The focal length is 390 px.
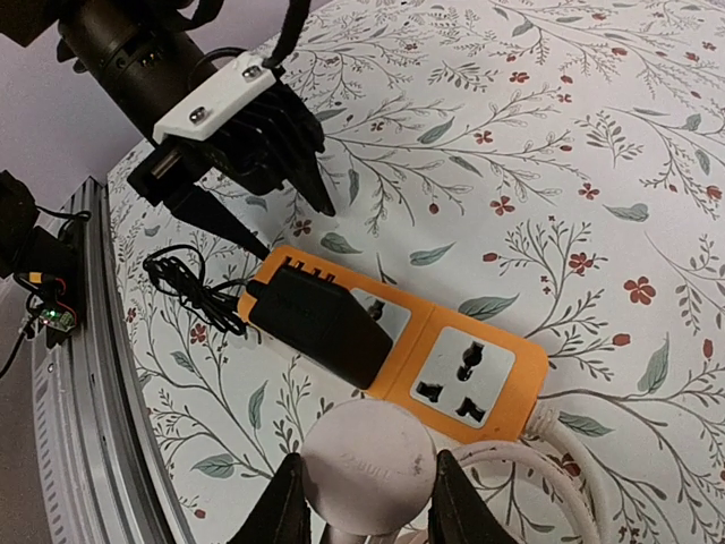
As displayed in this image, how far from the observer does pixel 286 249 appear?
0.704ft

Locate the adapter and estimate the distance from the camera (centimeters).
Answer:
(317, 323), 12.9 centimeters

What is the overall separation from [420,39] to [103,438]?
18.34 inches

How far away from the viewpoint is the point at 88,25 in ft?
0.453

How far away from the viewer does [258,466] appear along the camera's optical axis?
187 millimetres

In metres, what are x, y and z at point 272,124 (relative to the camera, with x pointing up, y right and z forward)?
(0.049, -0.031, 0.121)

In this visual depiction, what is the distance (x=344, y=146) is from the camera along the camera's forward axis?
0.962 feet

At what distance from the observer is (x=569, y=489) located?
0.421 ft

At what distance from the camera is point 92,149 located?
1.597 feet

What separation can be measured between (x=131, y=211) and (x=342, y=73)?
0.275 m

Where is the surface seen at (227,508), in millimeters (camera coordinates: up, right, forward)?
(-134, -77, 180)

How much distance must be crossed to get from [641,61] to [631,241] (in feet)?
0.632

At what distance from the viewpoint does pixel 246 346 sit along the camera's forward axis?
0.230 m

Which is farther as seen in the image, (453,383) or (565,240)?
(565,240)

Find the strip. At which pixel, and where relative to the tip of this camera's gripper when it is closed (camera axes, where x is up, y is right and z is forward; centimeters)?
(499, 391), offset (0.5, 5.1, 4.6)

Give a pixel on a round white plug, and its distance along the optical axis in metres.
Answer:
(368, 470), 0.085 metres

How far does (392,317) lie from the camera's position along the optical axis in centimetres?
17.1

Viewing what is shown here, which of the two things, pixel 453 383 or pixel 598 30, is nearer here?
pixel 453 383

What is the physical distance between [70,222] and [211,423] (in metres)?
0.404
